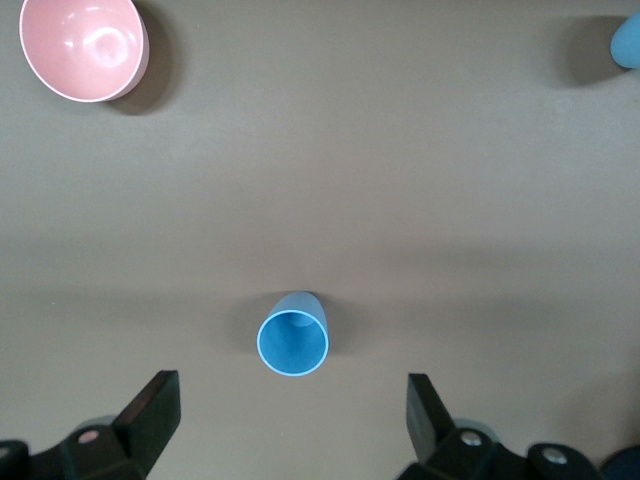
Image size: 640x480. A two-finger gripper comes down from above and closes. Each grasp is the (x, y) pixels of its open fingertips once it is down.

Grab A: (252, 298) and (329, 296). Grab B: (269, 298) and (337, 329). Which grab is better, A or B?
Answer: B

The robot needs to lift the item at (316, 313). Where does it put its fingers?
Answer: [[259, 318], [333, 336]]

